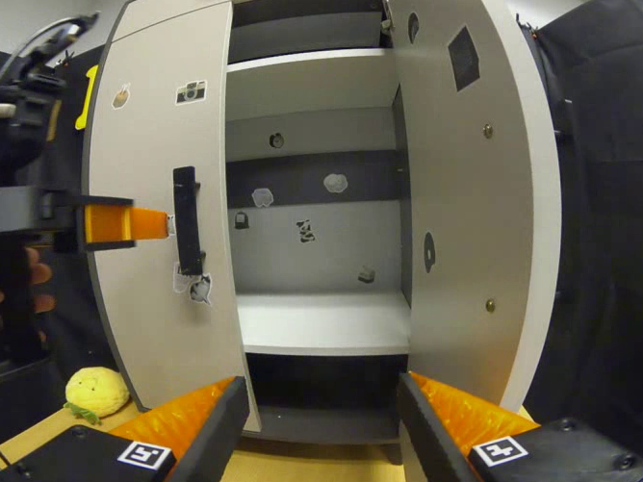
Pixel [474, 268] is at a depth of 6 in.
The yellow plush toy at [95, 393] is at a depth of 19 in.
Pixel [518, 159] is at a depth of 4 in.
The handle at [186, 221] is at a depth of 13 in.
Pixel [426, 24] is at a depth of 7 in.
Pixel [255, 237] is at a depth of 26 in.
